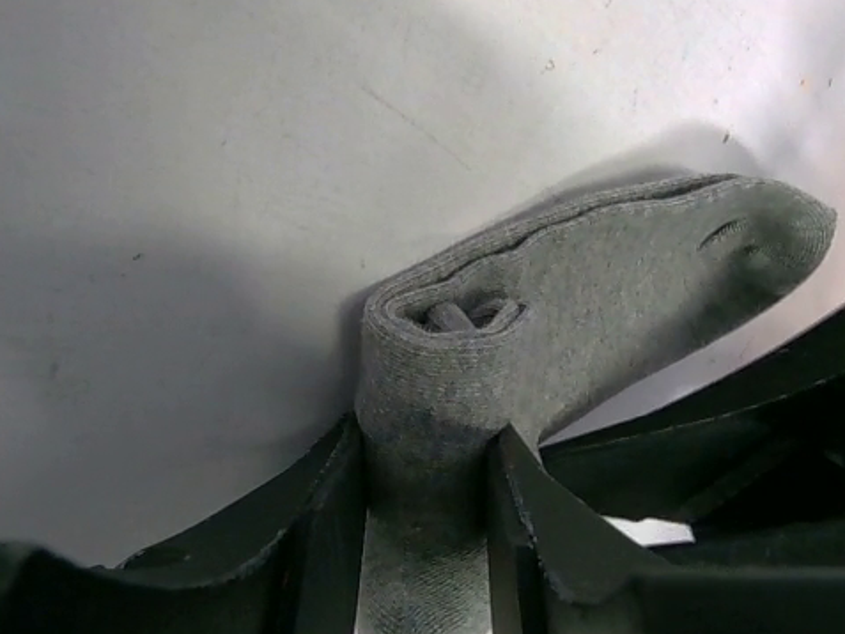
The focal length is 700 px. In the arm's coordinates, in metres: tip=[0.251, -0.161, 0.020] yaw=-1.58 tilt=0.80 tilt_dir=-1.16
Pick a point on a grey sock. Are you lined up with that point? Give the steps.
Grey sock: at (587, 293)
Spot straight below the gripper: (428, 432)
Error right in the picture: about 0.059 m
Error up in the picture: about 0.011 m
Picture right, in the arm's axes = (cos(yaw), sin(yaw)) = (cos(-1.58), sin(-1.58)) = (-0.009, -1.000)
Picture up, in the arm's axes = (-sin(yaw), cos(yaw)) = (1.000, -0.009)
Move = error right * picture right + error up * picture up = 0.059 * (-0.009, -1.000) + 0.011 * (1.000, -0.009) = (0.010, -0.059) m
Target = tip + move = (0.251, -0.161) + (0.010, -0.059) = (0.261, -0.220) m
Length of the move = sqrt(0.010^2 + (-0.059)^2) = 0.060 m
Lined up (within 0.02 m)? 0.060 >= 0.02, so no
